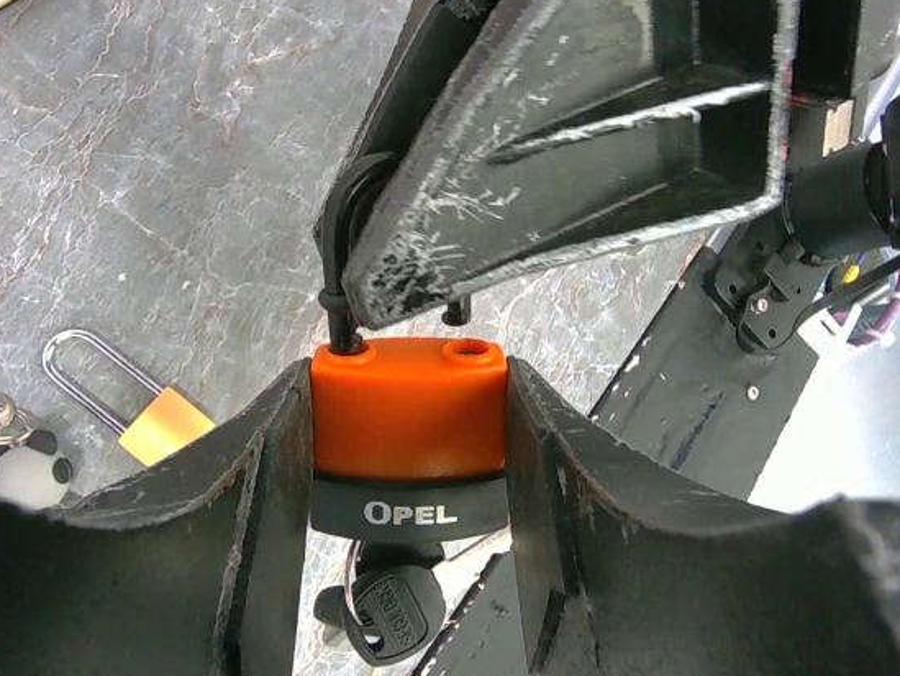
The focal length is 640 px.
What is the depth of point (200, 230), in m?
0.29
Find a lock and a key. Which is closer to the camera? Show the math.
Lock: at (169, 424), depth ≈ 26.3 cm
Key: at (399, 601), depth ≈ 14.5 cm
Depths: 14.5 < 26.3
Closer: key
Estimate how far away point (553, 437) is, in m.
0.10
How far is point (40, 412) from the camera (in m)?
0.26
